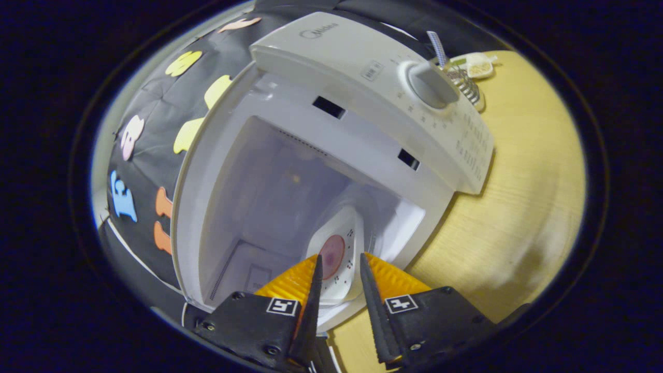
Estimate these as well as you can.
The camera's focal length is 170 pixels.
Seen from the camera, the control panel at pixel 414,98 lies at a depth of 3.1 in.
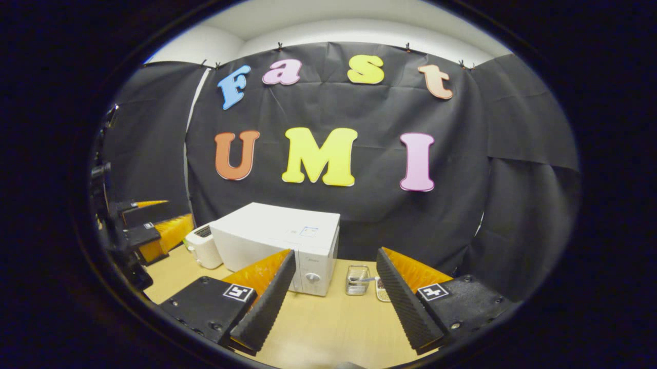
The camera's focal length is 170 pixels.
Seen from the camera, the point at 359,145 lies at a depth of 28.4 in.
